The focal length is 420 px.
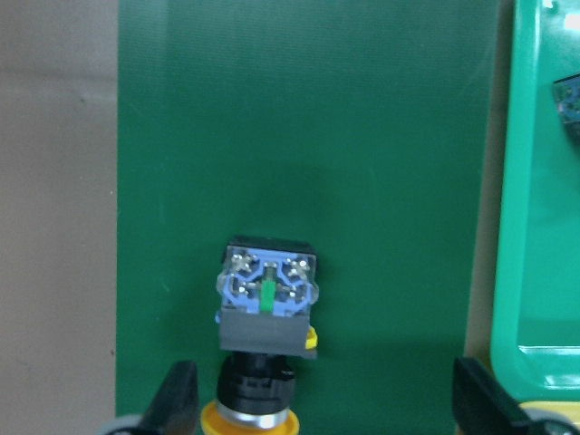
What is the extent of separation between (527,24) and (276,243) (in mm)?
169

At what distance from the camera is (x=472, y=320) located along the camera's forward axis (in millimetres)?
252

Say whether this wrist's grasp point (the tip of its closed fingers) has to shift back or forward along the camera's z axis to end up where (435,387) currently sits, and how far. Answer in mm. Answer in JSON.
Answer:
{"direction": "forward", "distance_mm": 23}

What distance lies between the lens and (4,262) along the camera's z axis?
239 mm

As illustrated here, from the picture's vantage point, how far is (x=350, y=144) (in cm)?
16.8

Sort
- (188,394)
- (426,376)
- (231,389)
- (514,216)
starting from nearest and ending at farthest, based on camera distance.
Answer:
(188,394)
(231,389)
(426,376)
(514,216)

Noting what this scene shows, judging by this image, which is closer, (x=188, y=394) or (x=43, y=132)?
(x=188, y=394)

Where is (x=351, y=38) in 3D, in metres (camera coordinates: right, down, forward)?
(0.022, -0.069, 0.164)

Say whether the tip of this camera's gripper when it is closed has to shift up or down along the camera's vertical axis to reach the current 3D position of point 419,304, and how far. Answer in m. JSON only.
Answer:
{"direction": "up", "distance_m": 0.022}

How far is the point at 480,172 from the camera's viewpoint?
6.76 inches

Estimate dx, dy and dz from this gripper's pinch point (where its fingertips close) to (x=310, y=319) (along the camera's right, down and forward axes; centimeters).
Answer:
(-0.5, -1.6, 1.6)

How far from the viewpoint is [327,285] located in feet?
0.572

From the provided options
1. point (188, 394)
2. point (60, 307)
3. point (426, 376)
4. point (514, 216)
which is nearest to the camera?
point (188, 394)

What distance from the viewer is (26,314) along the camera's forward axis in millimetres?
243

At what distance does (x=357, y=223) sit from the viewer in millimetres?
172

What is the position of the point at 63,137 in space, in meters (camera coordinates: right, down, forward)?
(-0.129, -0.043, 0.233)

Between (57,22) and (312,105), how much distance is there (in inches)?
6.32

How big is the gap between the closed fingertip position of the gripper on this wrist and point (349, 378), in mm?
26

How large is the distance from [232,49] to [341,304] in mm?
111

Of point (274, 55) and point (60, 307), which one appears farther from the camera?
point (60, 307)

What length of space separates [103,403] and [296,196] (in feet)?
0.614

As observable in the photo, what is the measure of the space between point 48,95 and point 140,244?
0.123 meters

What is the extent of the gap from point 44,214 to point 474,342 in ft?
0.863

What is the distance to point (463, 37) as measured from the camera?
166mm

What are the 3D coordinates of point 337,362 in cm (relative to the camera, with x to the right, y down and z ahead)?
(1.8, 6.3, 17.9)

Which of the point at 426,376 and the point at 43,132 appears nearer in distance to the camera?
the point at 426,376

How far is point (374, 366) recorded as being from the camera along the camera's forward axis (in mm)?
180
